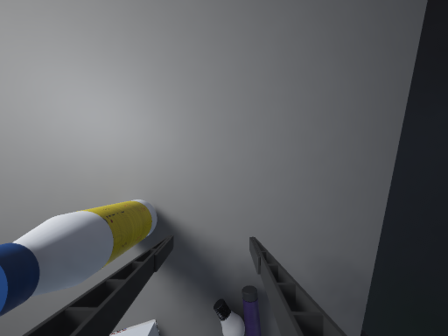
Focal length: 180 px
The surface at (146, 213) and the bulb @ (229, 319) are 140mm apart.
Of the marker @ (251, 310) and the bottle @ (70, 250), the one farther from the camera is the marker.
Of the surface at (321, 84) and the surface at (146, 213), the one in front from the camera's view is the surface at (146, 213).
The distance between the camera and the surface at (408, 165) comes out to 899mm.
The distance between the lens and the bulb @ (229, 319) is 191mm.
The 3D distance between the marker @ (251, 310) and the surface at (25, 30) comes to 433mm.
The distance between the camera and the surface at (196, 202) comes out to 218mm.
